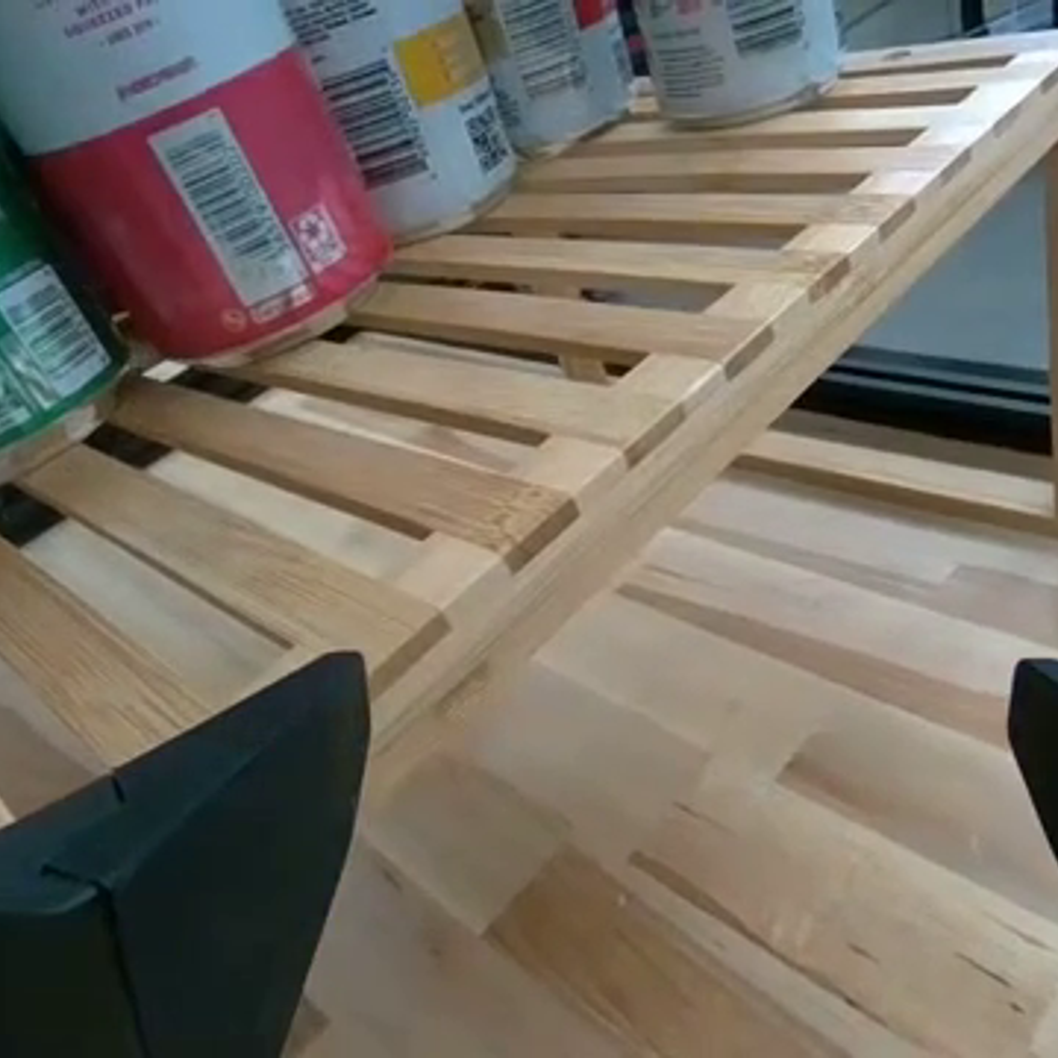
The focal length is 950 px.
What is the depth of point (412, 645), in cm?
12.8
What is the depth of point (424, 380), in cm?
19.2
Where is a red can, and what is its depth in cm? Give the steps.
Position in the image: (157, 101)
Opposite edges: (56, 211), (297, 53)
Apparent size = sqrt((297 - 56)^2 + (211 - 53)^2) = 288 px
Real size ≈ 6.2 cm
Depth = focal length * real size / apparent size = 950 * 6.2 / 288 = 20.5 cm
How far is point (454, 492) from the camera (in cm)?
15.4
